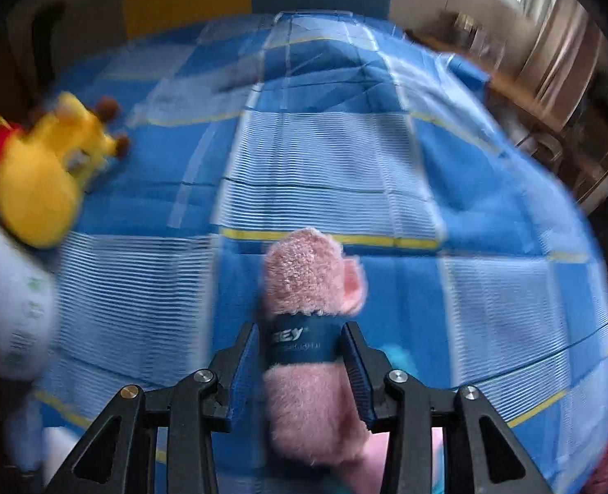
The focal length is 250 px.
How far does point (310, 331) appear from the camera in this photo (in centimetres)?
10.1

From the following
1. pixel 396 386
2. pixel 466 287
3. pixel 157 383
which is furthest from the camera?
pixel 466 287

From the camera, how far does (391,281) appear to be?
0.17m

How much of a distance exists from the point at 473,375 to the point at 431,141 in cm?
22.3

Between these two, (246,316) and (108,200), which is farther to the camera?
(108,200)

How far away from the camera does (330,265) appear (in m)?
0.11

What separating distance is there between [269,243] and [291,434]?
0.395 feet

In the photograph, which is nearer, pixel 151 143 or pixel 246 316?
pixel 246 316

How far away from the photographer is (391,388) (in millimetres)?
70

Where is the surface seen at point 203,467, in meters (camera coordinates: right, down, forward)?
(-0.023, 0.051, 0.038)

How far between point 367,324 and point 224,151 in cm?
18.8

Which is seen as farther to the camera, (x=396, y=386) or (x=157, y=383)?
(x=157, y=383)

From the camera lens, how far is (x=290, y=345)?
3.95 inches

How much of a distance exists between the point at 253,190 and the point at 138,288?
11.5 cm

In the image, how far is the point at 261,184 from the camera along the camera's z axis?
19.6cm

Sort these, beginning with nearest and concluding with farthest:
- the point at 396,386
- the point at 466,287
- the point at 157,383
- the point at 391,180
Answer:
the point at 396,386 < the point at 157,383 < the point at 466,287 < the point at 391,180

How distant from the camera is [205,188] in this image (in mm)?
192

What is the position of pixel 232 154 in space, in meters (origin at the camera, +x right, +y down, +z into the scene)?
(-0.063, -0.083, 0.210)

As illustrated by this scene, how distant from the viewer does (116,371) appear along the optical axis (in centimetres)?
11.9

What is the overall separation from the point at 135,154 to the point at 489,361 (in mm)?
375

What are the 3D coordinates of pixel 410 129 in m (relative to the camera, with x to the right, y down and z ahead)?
(0.111, -0.123, 0.225)

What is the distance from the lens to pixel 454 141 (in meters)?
0.23

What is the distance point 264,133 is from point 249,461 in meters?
0.26
